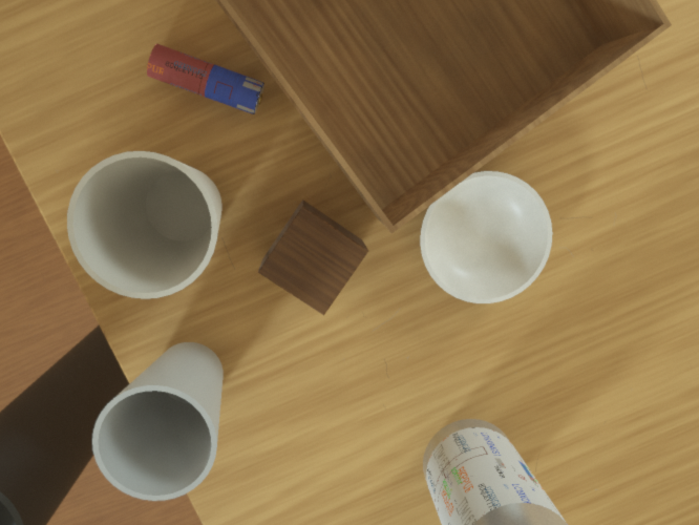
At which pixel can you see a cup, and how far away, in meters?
(144,224), 0.428 meters

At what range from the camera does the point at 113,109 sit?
0.429 meters

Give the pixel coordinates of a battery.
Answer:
(205, 79)

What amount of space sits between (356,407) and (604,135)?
25.3 cm

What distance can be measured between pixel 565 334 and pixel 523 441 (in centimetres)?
8.4

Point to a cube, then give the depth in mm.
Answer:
[313,257], 405 mm

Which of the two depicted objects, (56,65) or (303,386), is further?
(303,386)

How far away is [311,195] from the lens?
44.7 centimetres

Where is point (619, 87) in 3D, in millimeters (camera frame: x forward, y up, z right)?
(448, 116, 180)

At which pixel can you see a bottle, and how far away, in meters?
(488, 489), 0.389 meters

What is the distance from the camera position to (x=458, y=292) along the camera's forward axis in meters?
0.442

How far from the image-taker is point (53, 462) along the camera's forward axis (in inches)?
20.51

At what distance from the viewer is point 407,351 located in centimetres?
47.1

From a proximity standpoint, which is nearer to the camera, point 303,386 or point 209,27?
point 209,27

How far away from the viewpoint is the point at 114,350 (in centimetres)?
45.7

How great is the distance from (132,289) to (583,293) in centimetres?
30.4

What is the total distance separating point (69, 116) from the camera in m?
0.428

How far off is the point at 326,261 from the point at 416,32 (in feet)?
0.525

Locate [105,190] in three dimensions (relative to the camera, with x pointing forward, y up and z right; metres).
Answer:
(0.360, 0.039, -0.132)

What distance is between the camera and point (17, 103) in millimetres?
424

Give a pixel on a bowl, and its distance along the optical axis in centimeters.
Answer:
(486, 237), 45.6 centimeters
